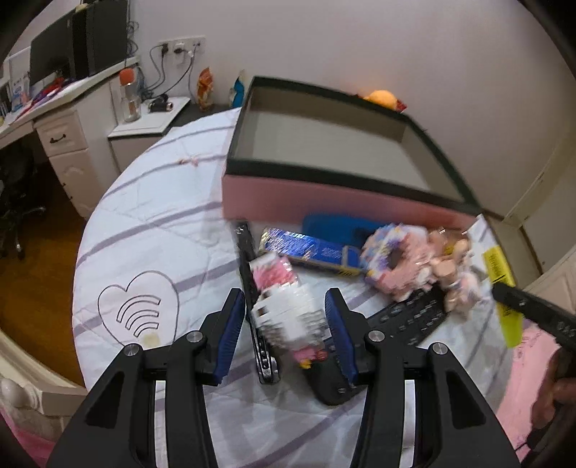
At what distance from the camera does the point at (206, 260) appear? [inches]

About 6.1 inches from the camera.

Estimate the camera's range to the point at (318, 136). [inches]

11.3 inches, roughly.

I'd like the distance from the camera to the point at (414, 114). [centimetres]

About 101.7 centimetres from the camera.

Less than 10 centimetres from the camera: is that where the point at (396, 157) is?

No

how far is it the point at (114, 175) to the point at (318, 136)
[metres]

Close to 1.021 metres.

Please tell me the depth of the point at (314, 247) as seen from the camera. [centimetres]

That's 16.5 centimetres.

